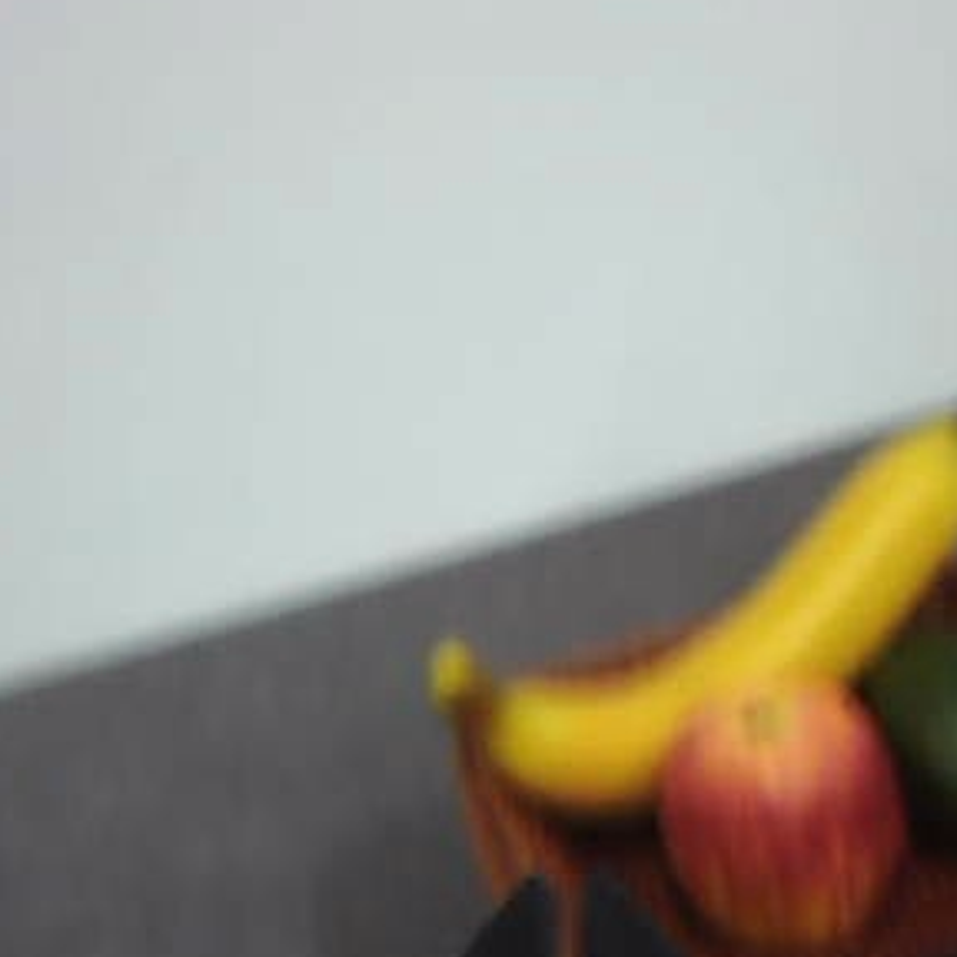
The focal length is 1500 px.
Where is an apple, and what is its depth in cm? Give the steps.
Position in the image: (785, 812)
Edge pixels: (756, 696), (809, 949)
Span in the image = √((809 - 756)² + (949 - 696)²) = 258 px
Physical span ≈ 6.9 cm
Depth = focal length × physical span / span in the image = 1500 × 6.9 / 258 = 40.1 cm
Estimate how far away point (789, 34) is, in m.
0.713
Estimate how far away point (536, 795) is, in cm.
44.3
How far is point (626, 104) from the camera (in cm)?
70.7
